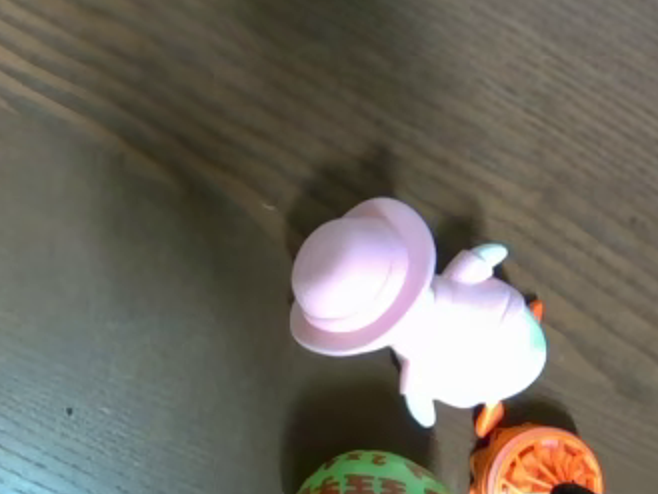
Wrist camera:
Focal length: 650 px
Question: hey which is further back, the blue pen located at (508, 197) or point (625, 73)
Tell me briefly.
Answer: The camera can't see the blue pen from here.

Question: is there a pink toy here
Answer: Yes

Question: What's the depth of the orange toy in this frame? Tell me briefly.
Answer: About 0.282 meters.

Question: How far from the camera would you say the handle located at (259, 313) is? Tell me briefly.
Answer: I'd need a view that shows the handle, and this one doesn't.

